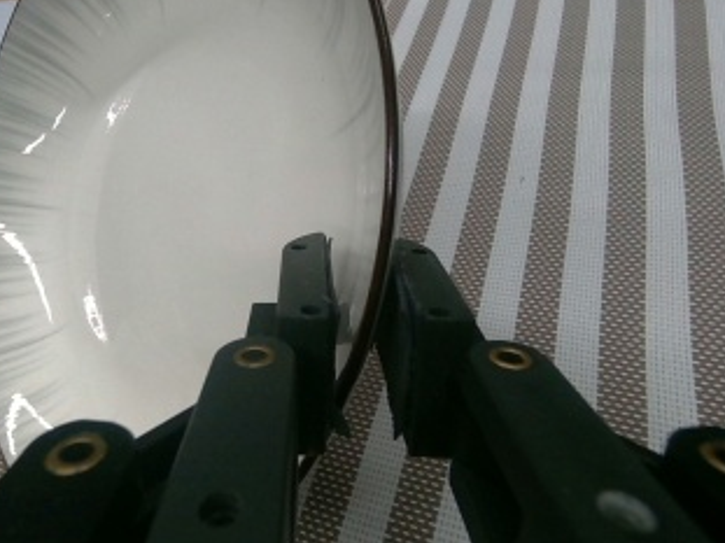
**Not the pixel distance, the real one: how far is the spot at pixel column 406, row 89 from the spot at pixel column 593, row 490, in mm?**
Around 212 mm.

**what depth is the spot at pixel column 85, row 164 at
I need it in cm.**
Around 17.7 cm.

